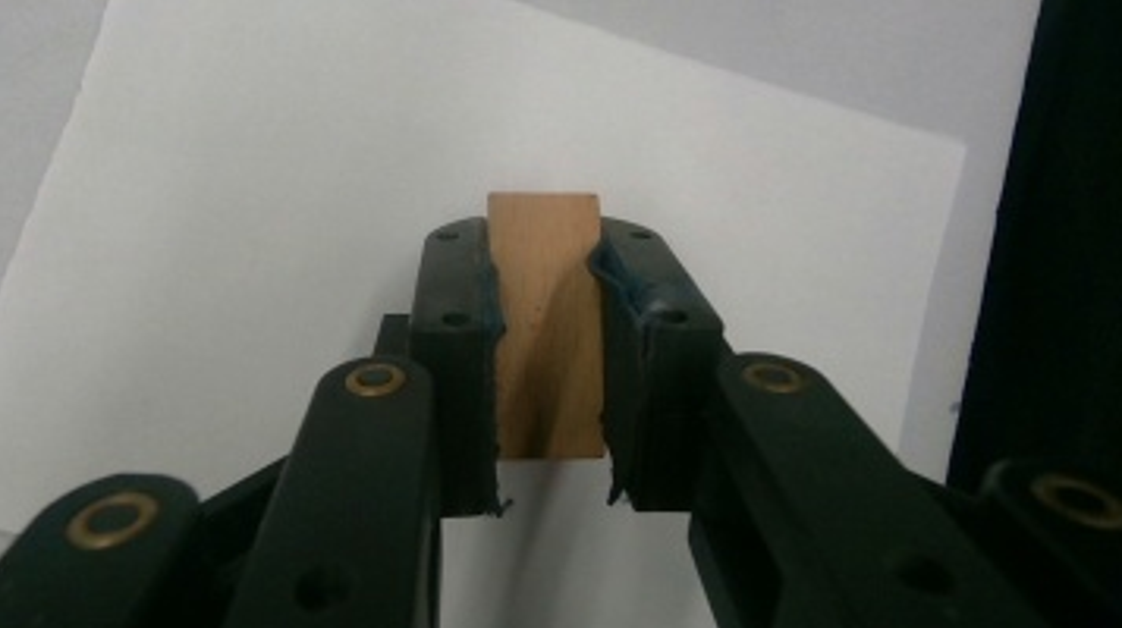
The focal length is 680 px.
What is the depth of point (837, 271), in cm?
11.7
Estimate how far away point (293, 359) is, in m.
0.108
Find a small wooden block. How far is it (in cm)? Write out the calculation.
Location: (548, 324)
Edges: (544, 192), (548, 456)
Apparent size = √((548 − 544)² + (456 − 192)²) = 264 px
Real size ≈ 3.9 cm
Depth = focal length × real size ÷ apparent size = 680 × 3.9 ÷ 264 = 10.0 cm
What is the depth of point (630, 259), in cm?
9.4
